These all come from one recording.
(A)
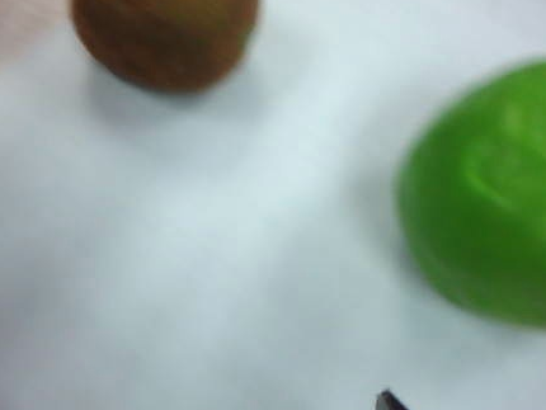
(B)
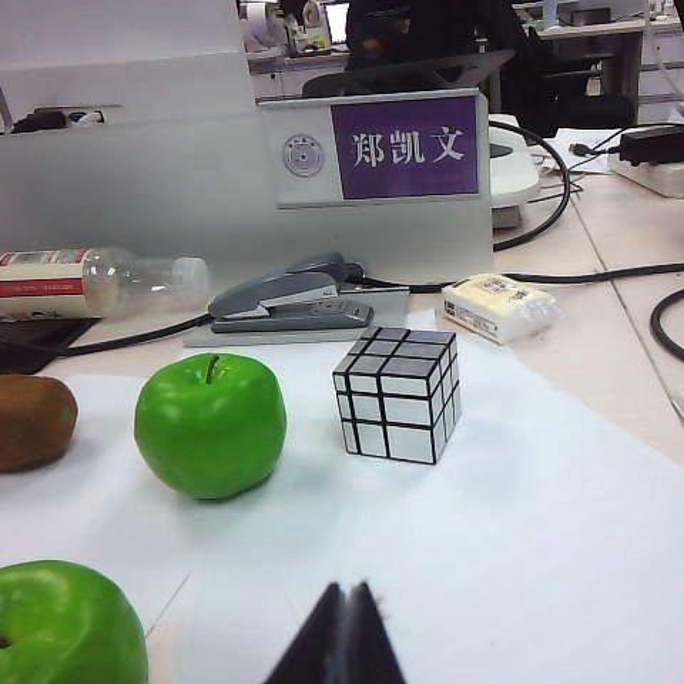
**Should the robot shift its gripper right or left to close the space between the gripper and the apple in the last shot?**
Left.

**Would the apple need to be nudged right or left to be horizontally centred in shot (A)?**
Left.

